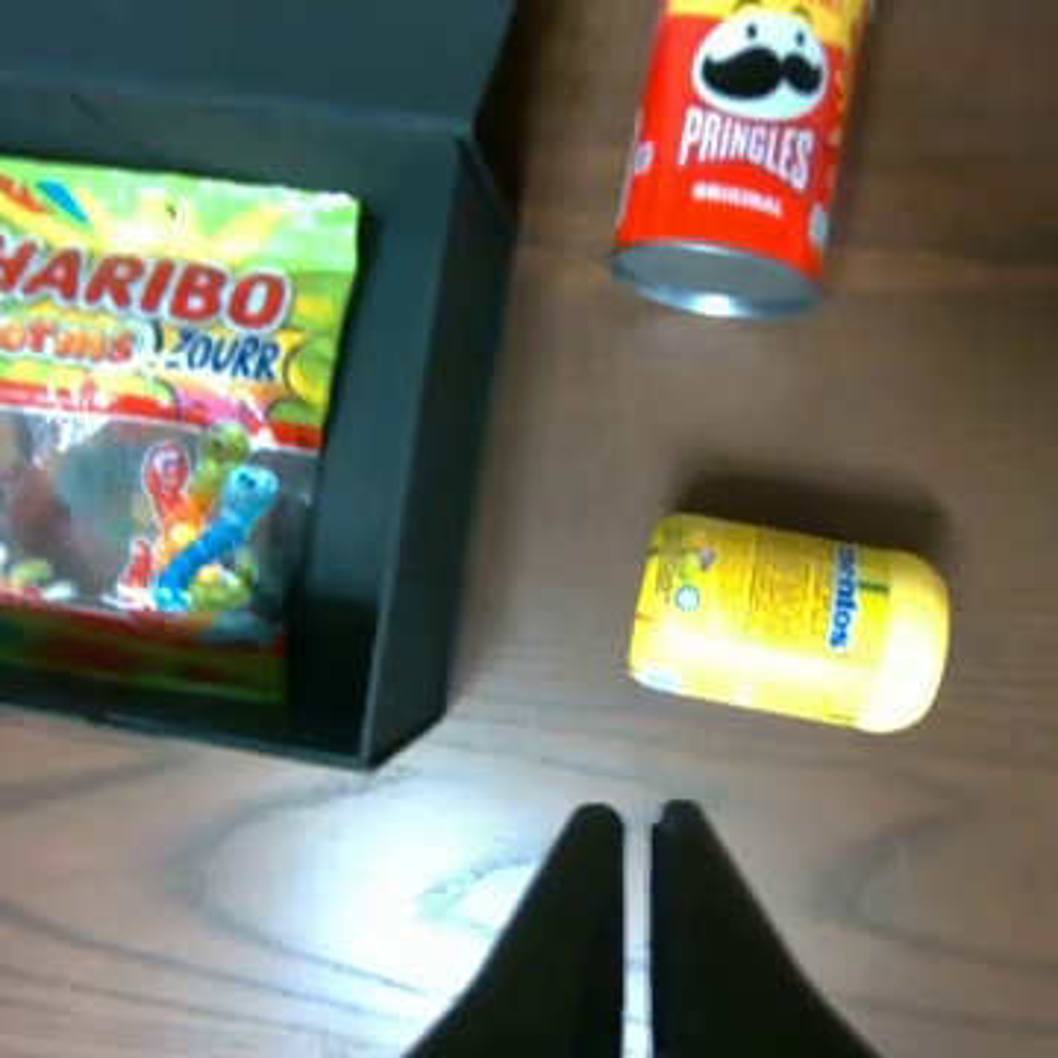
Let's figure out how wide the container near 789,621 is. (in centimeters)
5.3 cm
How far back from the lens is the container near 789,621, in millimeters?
277 mm
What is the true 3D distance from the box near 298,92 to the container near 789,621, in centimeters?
20.5 cm
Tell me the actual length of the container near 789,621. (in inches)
3.6 in
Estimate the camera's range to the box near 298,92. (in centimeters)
26.7 cm
